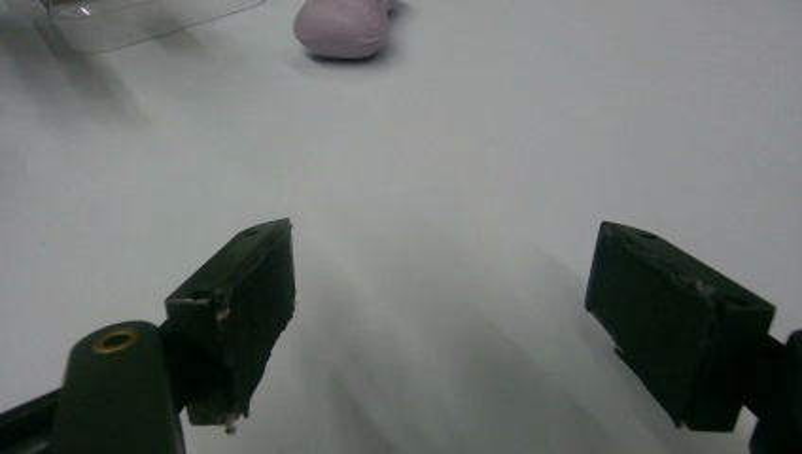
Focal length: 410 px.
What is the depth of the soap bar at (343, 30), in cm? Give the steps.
Physical span ≈ 5.0 cm
Endpoints: (294, 30), (388, 30)
Span in the image = 388 - 294 = 94 px
Depth = focal length · physical span / span in the image = 410 · 5.0 / 94 = 21.8 cm
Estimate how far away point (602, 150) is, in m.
0.182
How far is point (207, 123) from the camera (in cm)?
19.5
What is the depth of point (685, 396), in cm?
6.9
